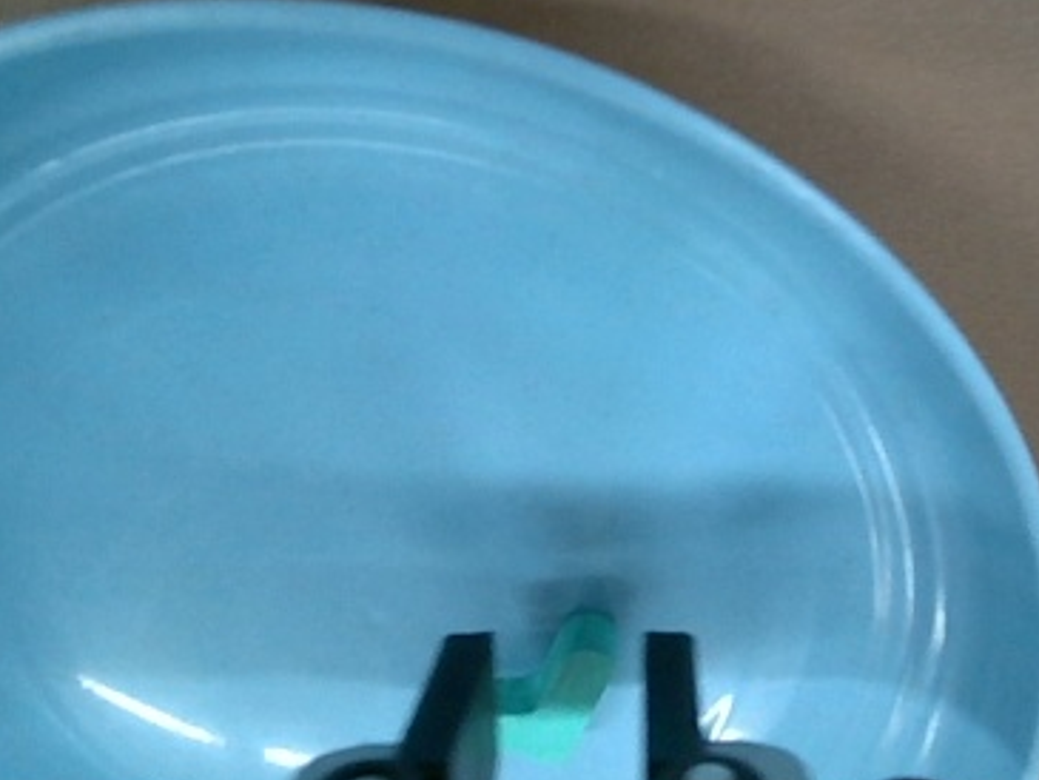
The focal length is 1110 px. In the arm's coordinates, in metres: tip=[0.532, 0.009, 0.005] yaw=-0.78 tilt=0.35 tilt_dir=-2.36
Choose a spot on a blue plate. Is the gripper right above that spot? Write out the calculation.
Blue plate: pixel (194, 357)
Going straight down, the gripper lands at: (569, 693)
Gap right in the image ≈ -0.051 m
Gap up in the image ≈ 0.053 m
Image right, in the arm's axes = (cos(yaw), sin(yaw)) = (cos(-0.78), sin(-0.78)) = (0.711, -0.703)
Image up, in the arm's axes = (-sin(yaw), cos(yaw)) = (0.703, 0.711)
Move = gap right × image right + gap up × image up = -0.051 × (0.711, -0.703) + 0.053 × (0.703, 0.711) = (0.001, 0.074) m
New position = tip + move = (0.532, 0.009) + (0.001, 0.074) = (0.533, 0.083) m
Distance to move = √(0.001² + 0.074²) = 0.074 m
Lined up (within 0.02 m)? 0.074 ≥ 0.02, so no
